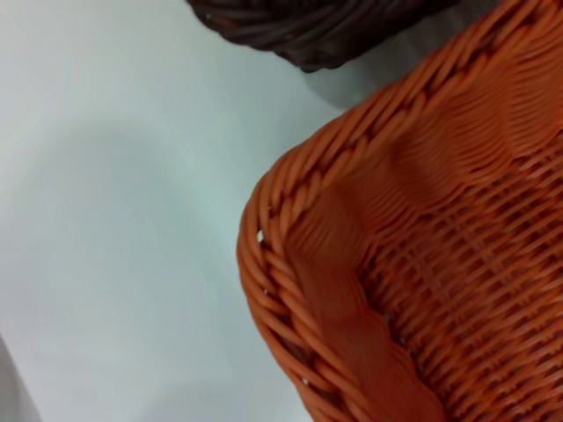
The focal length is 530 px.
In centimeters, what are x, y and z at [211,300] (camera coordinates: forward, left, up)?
(26.5, 3.8, -4.4)

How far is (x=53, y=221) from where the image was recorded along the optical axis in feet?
0.89

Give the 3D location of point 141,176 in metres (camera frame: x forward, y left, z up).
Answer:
(0.266, 0.073, 0.018)

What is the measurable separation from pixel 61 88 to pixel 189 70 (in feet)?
0.22

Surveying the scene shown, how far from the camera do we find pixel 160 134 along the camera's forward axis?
265mm

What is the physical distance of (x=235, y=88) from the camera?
10.18 inches

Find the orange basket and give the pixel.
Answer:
[413, 265]

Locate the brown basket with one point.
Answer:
[325,26]

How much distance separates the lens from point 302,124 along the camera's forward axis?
0.26m

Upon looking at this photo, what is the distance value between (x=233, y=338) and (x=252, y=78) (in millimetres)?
128

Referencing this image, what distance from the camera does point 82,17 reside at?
10.85 inches

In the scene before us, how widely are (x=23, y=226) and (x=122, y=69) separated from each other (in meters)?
0.09

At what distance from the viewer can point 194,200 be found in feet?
0.86

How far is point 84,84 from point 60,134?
0.03 m

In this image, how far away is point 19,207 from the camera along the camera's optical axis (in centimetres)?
27.4

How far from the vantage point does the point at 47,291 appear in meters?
0.27
